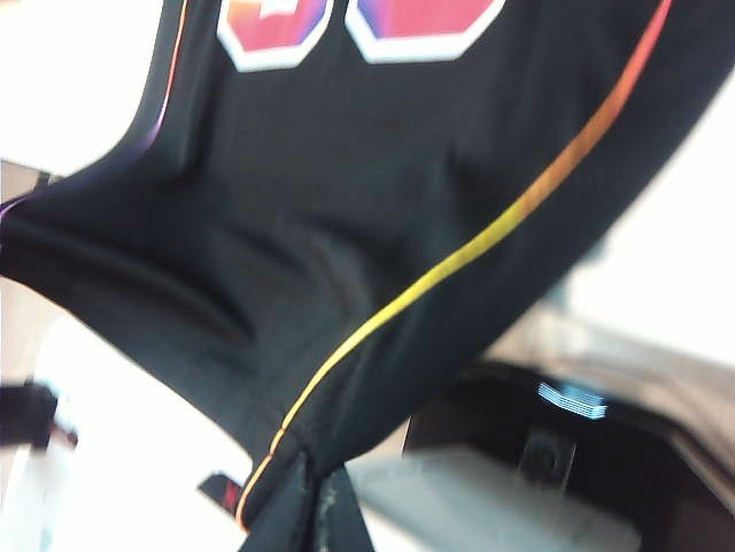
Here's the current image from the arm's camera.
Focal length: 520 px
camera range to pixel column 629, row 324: 21.4 centimeters
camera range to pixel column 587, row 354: 22.3 centimeters
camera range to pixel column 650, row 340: 21.0 centimeters
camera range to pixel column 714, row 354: 19.7 centimeters
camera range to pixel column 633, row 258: 21.5 centimeters
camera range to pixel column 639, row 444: 20.9 centimeters
